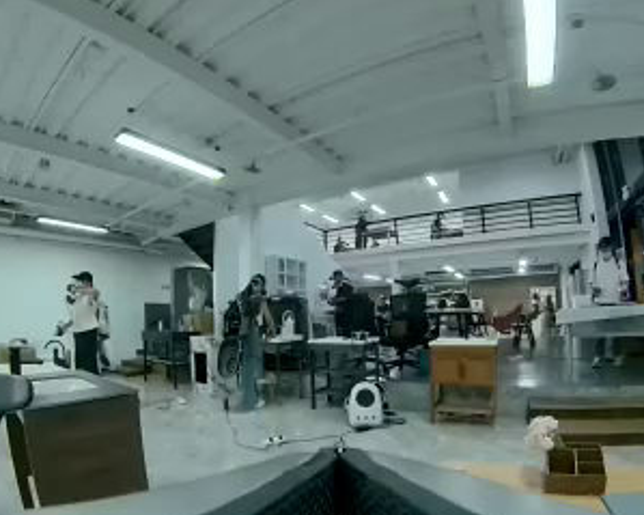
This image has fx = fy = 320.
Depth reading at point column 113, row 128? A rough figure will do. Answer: About 2.9 m.
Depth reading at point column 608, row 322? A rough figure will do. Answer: About 2.8 m.
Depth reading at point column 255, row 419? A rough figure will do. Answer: About 3.1 m.
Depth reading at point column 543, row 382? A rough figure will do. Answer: About 2.7 m.
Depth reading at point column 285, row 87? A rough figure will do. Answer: About 2.6 m.
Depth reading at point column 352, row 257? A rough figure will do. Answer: About 6.1 m.
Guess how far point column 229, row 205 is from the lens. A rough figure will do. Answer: About 4.9 m.
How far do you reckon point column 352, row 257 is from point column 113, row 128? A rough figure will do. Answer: About 4.4 m.
